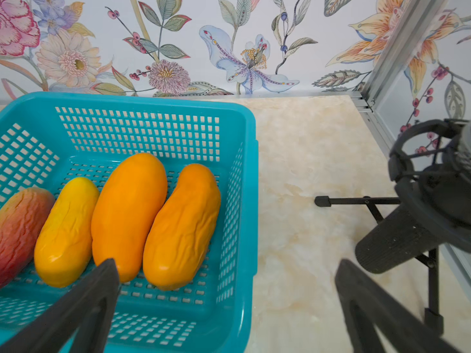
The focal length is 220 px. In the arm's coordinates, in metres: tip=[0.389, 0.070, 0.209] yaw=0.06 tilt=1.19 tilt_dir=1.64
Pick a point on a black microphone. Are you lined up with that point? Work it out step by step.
Black microphone: pixel (461, 197)
Going straight down, the gripper lands at: (232, 309)
Offset right in the picture ≈ 0.149 m
Offset up in the picture ≈ 0.049 m
Picture right, in the arm's axes = (cos(yaw), sin(yaw)) = (cos(0.06), sin(0.06)) = (0.998, 0.060)
Picture up, in the arm's axes = (-sin(yaw), cos(yaw)) = (-0.060, 0.998)
Move = offset right × picture right + offset up × picture up = 0.149 × (0.998, 0.060) + 0.049 × (-0.060, 0.998) = (0.146, 0.058) m
Goal = tip + move = (0.389, 0.070) + (0.146, 0.058) = (0.535, 0.128) m
Distance to move = √(0.146² + 0.058²) = 0.157 m
Lined up (within 0.02 m)? 0.157 ≥ 0.02, so no
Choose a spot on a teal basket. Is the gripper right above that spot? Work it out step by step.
Teal basket: pixel (57, 137)
Going straight down, the gripper lands at: (232, 309)
Offset right in the picture ≈ -0.281 m
Offset up in the picture ≈ 0.219 m
Picture right, in the arm's axes = (cos(yaw), sin(yaw)) = (cos(0.06), sin(0.06)) = (0.998, 0.060)
Picture up, in the arm's axes = (-sin(yaw), cos(yaw)) = (-0.060, 0.998)
Move = offset right × picture right + offset up × picture up = -0.281 × (0.998, 0.060) + 0.219 × (-0.060, 0.998) = (-0.294, 0.202) m
Goal = tip + move = (0.389, 0.070) + (-0.294, 0.202) = (0.095, 0.272) m
Distance to move = √((-0.294)² + 0.202²) = 0.357 m
Lined up (within 0.02 m)? 0.357 ≥ 0.02, so no
